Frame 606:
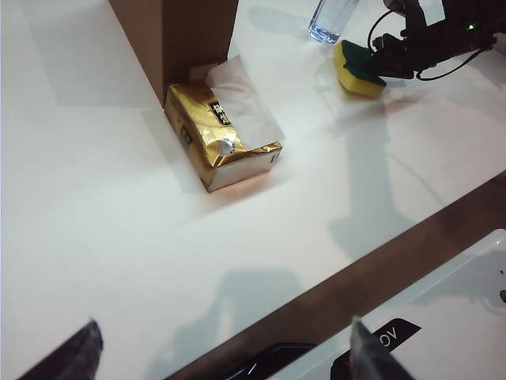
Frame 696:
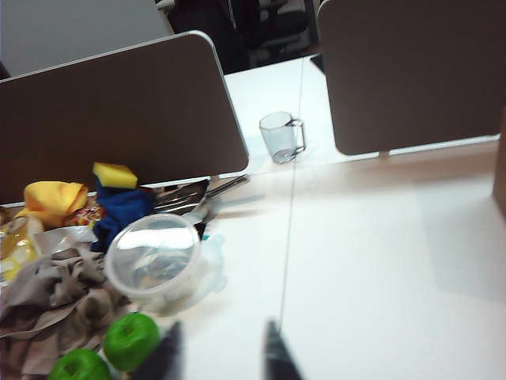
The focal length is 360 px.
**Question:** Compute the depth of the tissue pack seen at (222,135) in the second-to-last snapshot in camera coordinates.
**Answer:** It's roughly 17.1 in from the lens.

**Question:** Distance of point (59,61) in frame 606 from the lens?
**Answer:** Roughly 19.6 in from the viewpoint.

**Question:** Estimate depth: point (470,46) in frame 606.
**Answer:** Close to 19.4 in.

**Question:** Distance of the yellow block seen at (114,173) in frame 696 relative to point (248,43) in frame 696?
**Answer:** I'd say 91.3 in.

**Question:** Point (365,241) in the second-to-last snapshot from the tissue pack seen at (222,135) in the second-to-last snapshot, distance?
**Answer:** It comes to 9.4 in.

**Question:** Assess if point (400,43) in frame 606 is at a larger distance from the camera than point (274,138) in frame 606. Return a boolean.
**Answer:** True

